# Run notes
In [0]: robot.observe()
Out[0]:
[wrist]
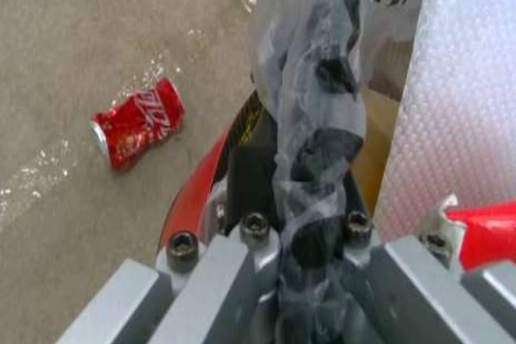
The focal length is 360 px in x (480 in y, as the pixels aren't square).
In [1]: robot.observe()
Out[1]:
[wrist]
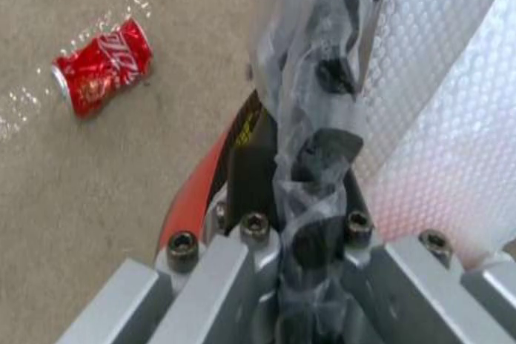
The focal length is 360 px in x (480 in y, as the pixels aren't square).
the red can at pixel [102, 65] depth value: 48.7 cm
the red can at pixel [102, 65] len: 11.8 cm
